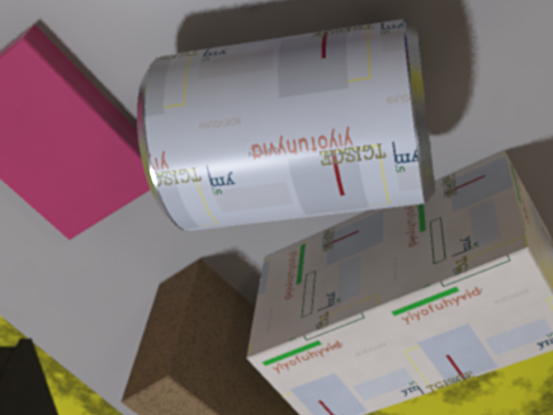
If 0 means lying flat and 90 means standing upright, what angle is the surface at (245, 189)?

4°

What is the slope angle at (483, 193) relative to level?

90°

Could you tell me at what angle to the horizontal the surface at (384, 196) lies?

26°

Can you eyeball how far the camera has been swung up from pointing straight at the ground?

37°

